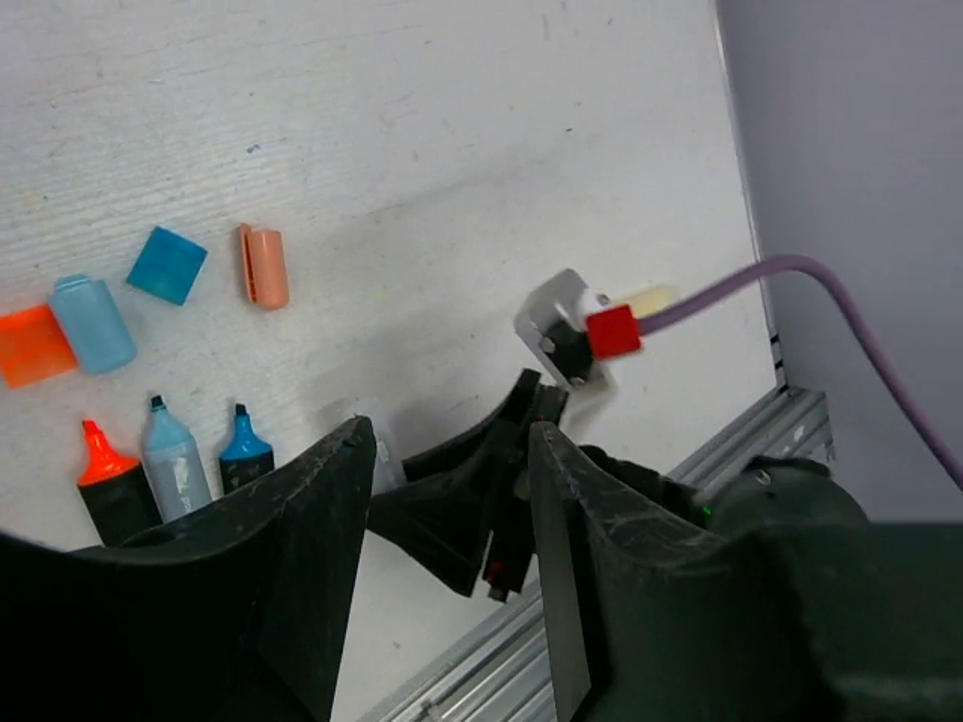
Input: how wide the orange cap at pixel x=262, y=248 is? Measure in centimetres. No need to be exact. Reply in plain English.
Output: The real width of the orange cap at pixel x=262, y=248 is roughly 2 cm.
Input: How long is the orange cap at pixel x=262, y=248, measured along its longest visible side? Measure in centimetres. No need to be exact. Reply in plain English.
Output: The overall length of the orange cap at pixel x=262, y=248 works out to 4 cm.
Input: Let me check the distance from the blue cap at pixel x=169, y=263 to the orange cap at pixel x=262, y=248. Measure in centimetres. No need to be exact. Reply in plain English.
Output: Going straight from the blue cap at pixel x=169, y=263 to the orange cap at pixel x=262, y=248 covers 4 cm.
